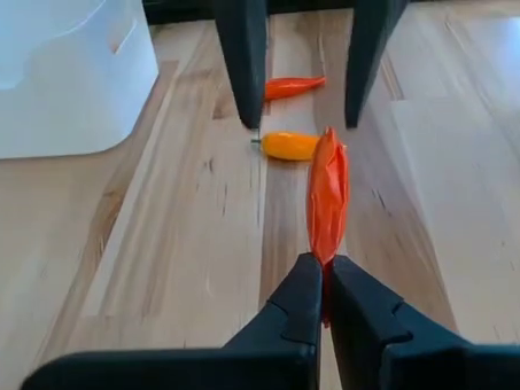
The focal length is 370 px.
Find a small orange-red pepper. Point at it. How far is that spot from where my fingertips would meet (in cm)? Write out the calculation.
Where the fingertips would meet: pixel (330, 270), depth ≈ 10.9 cm
Small orange-red pepper: pixel (325, 196), depth ≈ 10.9 cm
Forward = object depth − fingertip depth = 10.9 − 10.9 = 0.0 cm
Right of the fingertips ≈ -0.1 cm
Down from the fingertips ≈ -2.1 cm
Distance = √(forward² + right² + down²) = √(0.0² + (-0.1)² + (-2.1)²) = 2.1 cm
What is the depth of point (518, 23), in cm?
33.7
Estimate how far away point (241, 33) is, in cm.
12.0
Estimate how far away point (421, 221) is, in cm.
20.0
